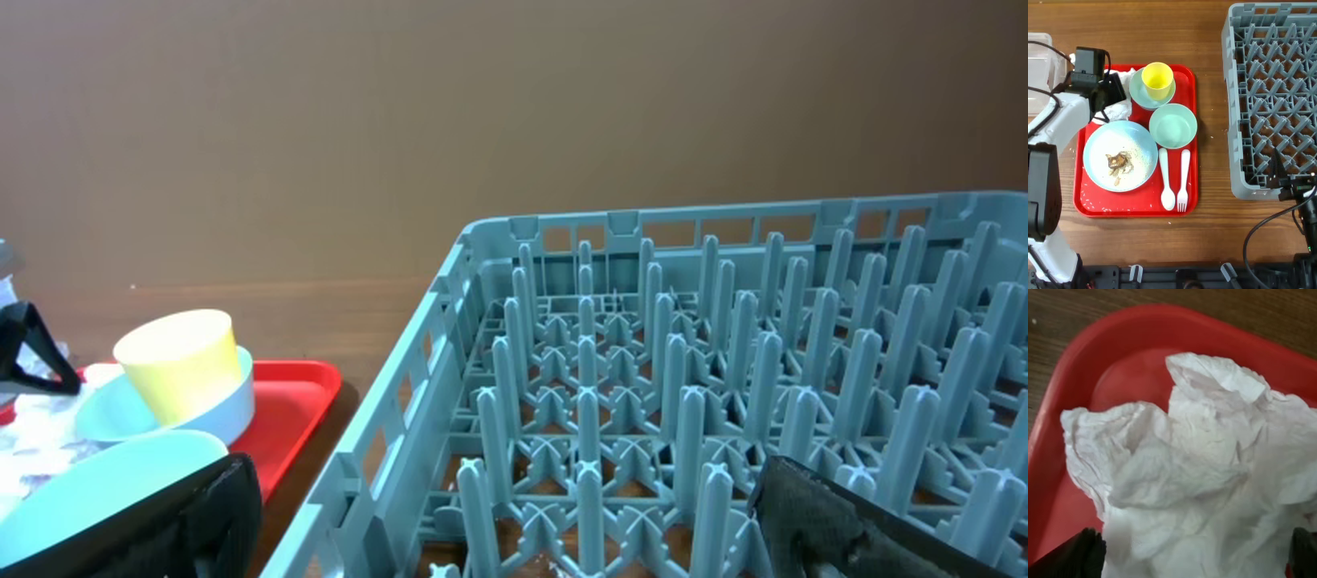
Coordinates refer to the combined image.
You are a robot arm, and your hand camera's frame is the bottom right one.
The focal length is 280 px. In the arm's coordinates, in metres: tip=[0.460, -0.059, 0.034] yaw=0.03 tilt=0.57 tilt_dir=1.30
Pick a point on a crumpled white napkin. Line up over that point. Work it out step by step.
Crumpled white napkin: pixel (1214, 460)
Going straight down, the gripper lands at: (1188, 534)
Gap right in the picture ≈ 0.011 m
Gap up in the picture ≈ 0.028 m
Picture right, in the arm's axes = (cos(yaw), sin(yaw)) = (cos(0.03), sin(0.03)) = (1.000, 0.030)
Picture up, in the arm's axes = (-sin(yaw), cos(yaw)) = (-0.030, 1.000)
Move = gap right * picture right + gap up * picture up = 0.011 * (1.000, 0.030) + 0.028 * (-0.030, 1.000) = (0.010, 0.028) m
Goal = tip + move = (0.460, -0.059) + (0.010, 0.028) = (0.470, -0.031) m
Distance to move = sqrt(0.010^2 + 0.028^2) = 0.030 m
Lined up before the move (within 0.02 m)? 0.030 >= 0.02, so no
